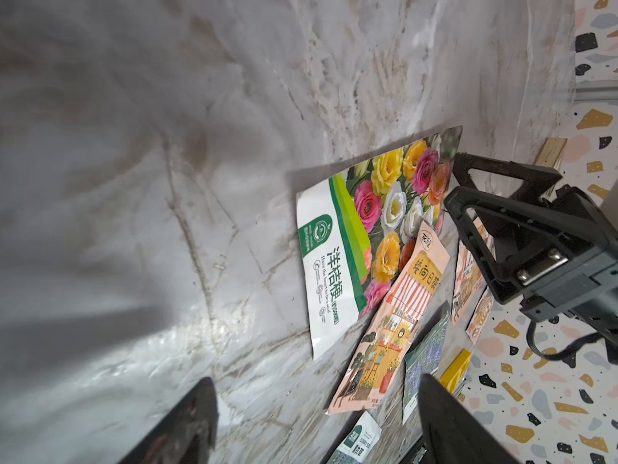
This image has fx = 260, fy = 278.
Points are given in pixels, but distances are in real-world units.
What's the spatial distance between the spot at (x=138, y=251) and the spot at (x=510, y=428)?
Approx. 93.6 cm
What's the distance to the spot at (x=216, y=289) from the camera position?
Approx. 11.3 cm
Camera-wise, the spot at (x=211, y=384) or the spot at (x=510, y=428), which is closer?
The spot at (x=211, y=384)
